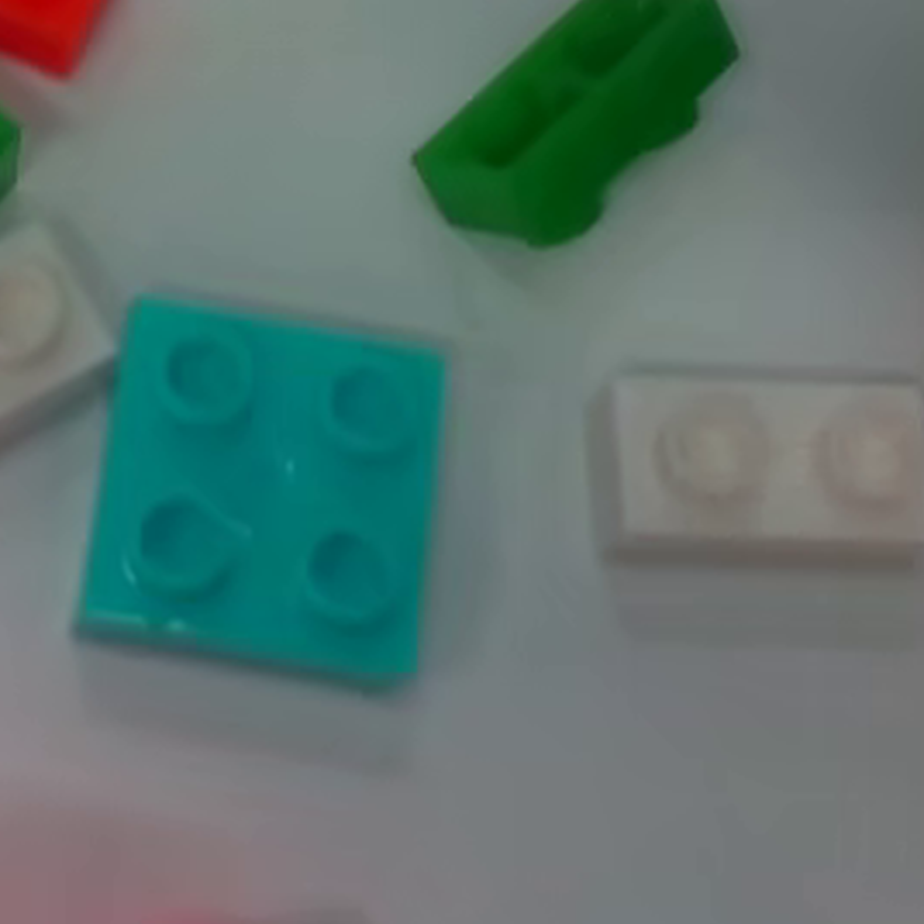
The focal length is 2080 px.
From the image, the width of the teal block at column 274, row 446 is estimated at 1.2 in.
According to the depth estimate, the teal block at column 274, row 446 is 7.9 in from the camera.
